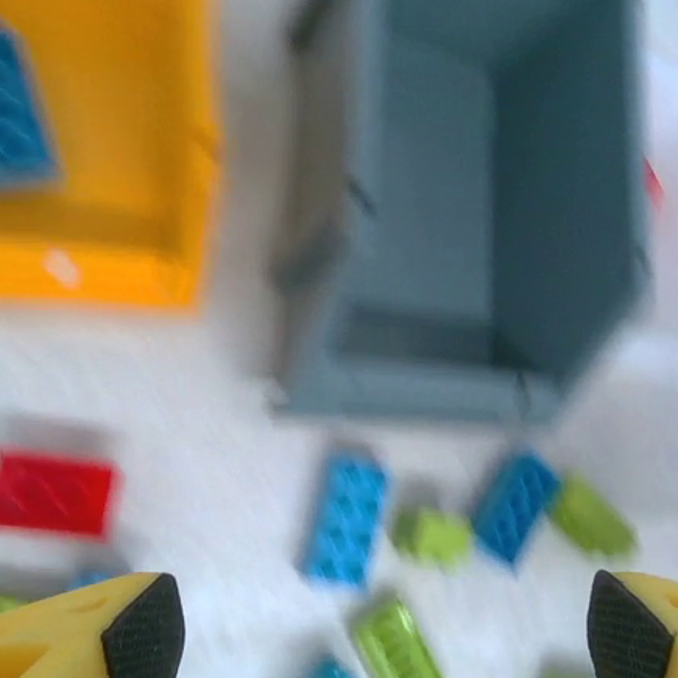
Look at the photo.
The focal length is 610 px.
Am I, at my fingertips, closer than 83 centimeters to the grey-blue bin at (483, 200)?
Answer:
Yes.
